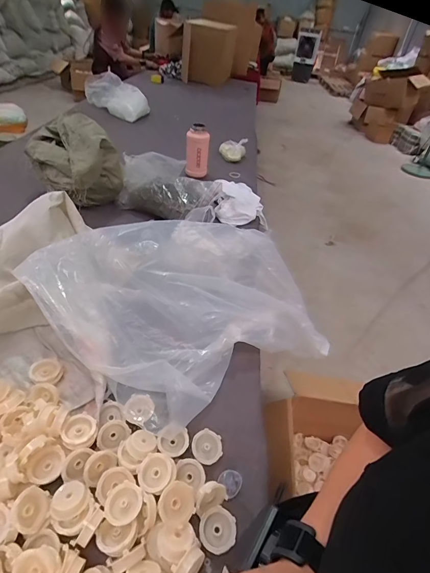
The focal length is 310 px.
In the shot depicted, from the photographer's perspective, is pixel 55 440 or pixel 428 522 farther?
pixel 55 440

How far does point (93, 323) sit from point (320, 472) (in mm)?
967

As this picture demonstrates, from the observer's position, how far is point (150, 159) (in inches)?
51.77

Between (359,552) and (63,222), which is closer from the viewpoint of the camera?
(359,552)

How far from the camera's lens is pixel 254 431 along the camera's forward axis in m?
0.594

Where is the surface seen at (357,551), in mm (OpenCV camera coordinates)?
(141, 262, 311)

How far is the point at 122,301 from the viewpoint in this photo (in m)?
0.710

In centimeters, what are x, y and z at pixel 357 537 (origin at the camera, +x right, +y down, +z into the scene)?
(14.4, 25.3, 31.7)

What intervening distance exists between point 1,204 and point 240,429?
1.138 m

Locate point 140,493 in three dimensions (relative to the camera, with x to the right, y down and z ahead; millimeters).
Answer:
(-113, 315, 480)

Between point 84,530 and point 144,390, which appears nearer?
point 84,530

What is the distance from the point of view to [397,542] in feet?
1.010

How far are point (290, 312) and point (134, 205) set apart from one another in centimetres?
70.7

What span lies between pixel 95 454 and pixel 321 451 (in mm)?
944

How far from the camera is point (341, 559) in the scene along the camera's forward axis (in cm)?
30.9

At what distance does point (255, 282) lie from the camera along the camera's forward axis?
93.2 cm

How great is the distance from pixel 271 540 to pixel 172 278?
51.1 centimetres

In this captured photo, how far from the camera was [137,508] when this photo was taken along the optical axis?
468 mm

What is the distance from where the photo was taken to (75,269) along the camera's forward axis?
692 millimetres

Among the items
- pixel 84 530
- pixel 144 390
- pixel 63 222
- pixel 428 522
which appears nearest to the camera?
pixel 428 522

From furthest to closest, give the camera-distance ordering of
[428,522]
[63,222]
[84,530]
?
[63,222], [84,530], [428,522]

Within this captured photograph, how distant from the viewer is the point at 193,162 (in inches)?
57.09

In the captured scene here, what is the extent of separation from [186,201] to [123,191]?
10.44 inches
